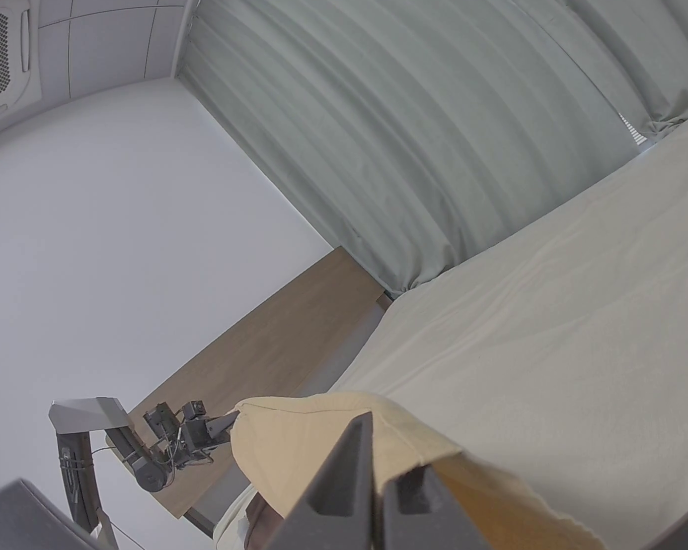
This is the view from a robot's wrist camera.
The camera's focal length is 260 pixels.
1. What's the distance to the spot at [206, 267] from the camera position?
1.213 meters
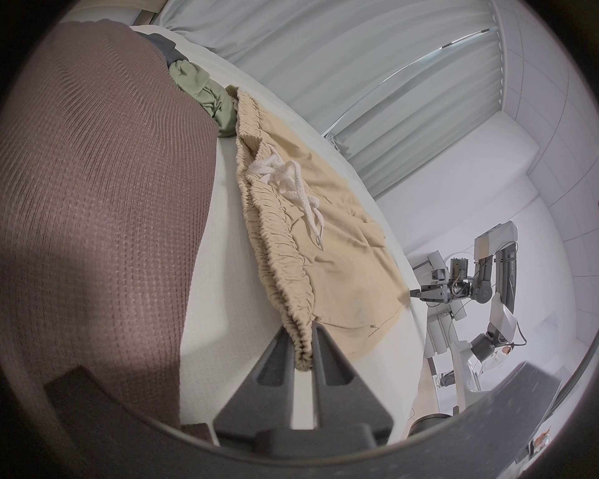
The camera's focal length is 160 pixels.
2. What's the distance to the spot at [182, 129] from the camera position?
0.087 meters
